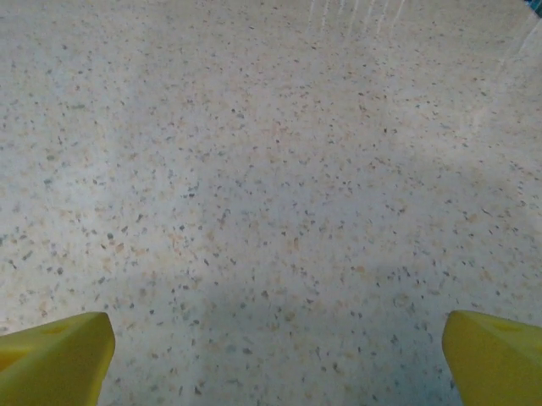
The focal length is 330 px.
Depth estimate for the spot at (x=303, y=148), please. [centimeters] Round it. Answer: 20 cm
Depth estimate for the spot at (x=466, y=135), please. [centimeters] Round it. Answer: 22 cm
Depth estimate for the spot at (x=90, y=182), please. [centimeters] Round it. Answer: 17 cm
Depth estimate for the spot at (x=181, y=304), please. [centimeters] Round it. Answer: 14 cm
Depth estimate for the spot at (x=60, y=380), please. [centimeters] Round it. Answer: 7 cm
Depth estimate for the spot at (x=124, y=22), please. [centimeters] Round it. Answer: 27 cm
